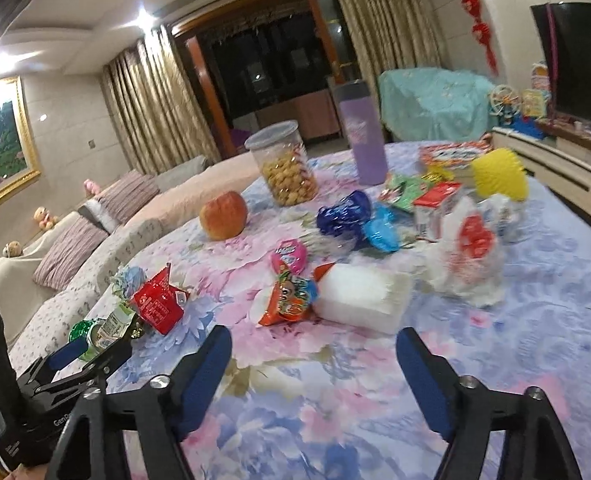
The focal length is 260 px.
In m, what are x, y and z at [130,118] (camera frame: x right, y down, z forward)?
(-1.857, -1.390, 2.264)

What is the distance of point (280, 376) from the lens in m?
0.189

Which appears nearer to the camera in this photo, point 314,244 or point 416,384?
point 416,384

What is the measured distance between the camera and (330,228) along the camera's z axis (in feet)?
0.953

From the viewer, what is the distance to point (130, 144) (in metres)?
2.419

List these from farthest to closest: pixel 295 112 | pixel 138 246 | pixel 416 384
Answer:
pixel 295 112 > pixel 138 246 > pixel 416 384

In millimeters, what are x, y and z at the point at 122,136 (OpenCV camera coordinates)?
(-2007, -1232, 2359)

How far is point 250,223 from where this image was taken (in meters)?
0.490

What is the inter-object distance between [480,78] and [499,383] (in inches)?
87.53

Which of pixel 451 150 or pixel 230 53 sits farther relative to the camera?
pixel 230 53

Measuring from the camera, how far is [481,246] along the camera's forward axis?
169mm

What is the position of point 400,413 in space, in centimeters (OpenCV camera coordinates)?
(6.7, 11.1, 13.1)

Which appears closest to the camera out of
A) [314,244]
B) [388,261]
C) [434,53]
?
[388,261]

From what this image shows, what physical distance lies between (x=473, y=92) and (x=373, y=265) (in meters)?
1.951

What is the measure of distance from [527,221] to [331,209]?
25.5cm

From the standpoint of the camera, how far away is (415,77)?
1.786 meters

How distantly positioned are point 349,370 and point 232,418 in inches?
3.98

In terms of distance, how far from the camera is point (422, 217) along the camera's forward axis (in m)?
0.259

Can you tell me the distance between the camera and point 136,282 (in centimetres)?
36.9

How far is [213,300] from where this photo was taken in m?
0.313

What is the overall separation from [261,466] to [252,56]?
151.39 inches

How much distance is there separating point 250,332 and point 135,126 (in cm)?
304.2
